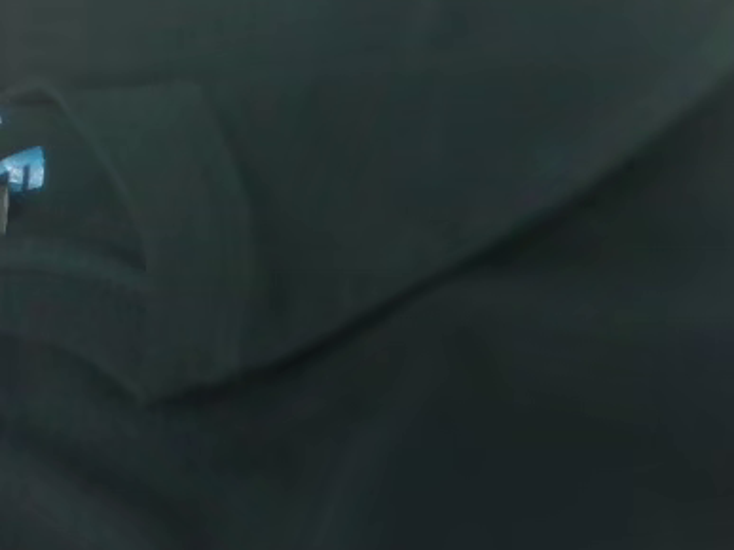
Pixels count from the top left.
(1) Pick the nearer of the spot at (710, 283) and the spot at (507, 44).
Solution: spot at (710, 283)
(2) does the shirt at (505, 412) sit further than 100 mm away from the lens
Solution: Yes
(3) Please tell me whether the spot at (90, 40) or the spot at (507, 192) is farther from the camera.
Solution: spot at (90, 40)
